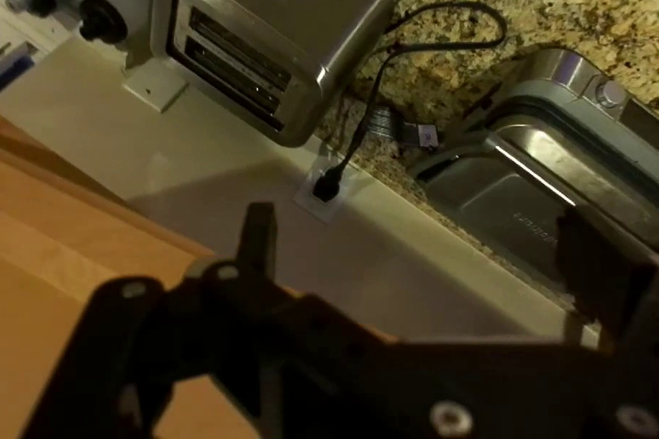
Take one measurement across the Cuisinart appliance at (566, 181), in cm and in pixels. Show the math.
True span ≈ 27.2 cm
Endpoints: (508, 258), (632, 96)
Span in the image = sqrt((632 - 508)^2 + (258 - 96)^2) = 204 px
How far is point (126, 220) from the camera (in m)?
0.378
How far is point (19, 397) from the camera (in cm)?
32.4
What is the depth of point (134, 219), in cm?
38.3
